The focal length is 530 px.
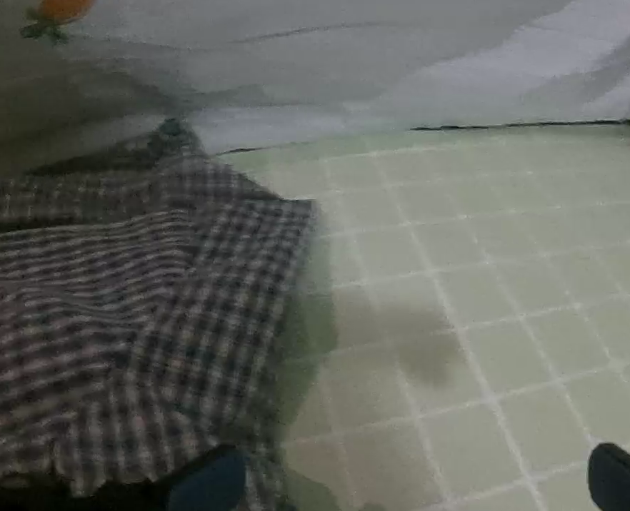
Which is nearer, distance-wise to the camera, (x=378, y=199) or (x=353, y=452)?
(x=353, y=452)

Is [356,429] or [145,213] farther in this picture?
[145,213]

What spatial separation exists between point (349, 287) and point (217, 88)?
17.5 cm

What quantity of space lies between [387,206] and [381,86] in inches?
3.95

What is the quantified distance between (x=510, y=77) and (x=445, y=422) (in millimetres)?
281

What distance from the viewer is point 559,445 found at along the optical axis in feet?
0.680

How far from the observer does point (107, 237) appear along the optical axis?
295 millimetres

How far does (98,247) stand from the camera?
28.8 cm

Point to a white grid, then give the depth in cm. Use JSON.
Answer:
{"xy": [553, 286], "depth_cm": 28.3}

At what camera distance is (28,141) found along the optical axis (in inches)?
13.52

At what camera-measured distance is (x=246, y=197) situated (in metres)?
0.335

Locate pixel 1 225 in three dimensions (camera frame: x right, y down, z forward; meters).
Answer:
(-0.201, -0.024, 0.296)

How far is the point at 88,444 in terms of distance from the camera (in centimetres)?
16.8

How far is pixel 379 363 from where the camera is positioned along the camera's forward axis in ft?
0.822

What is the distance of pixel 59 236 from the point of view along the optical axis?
293mm

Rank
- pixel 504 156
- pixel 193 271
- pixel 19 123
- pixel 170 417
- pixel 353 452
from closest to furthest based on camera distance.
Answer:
pixel 170 417 → pixel 353 452 → pixel 193 271 → pixel 19 123 → pixel 504 156

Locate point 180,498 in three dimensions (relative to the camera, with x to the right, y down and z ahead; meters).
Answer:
(-0.027, 0.045, 0.093)

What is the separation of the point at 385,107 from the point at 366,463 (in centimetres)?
27.7
